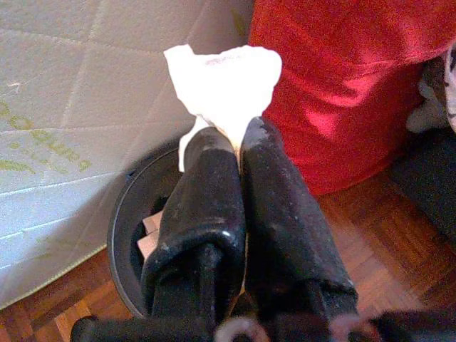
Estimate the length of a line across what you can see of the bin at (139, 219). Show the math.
Actual size ≈ 20.9 cm
Opposite edges: (119, 293), (159, 146)
Size in the image = √((159 − 119)² + (293 − 146)²) = 152 px
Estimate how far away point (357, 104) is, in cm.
31.4
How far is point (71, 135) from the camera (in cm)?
29.8
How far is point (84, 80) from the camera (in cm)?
25.3
